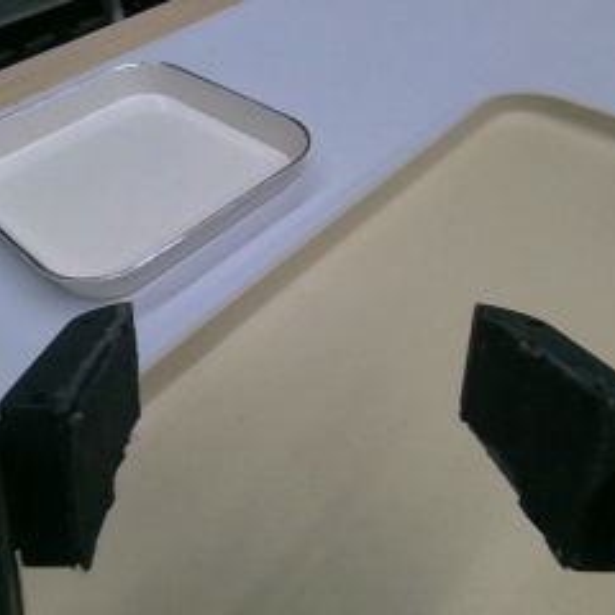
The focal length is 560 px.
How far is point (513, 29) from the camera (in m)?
0.391
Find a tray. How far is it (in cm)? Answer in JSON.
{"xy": [108, 175], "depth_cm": 29.9}
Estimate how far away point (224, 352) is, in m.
0.215
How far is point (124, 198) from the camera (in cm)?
28.6
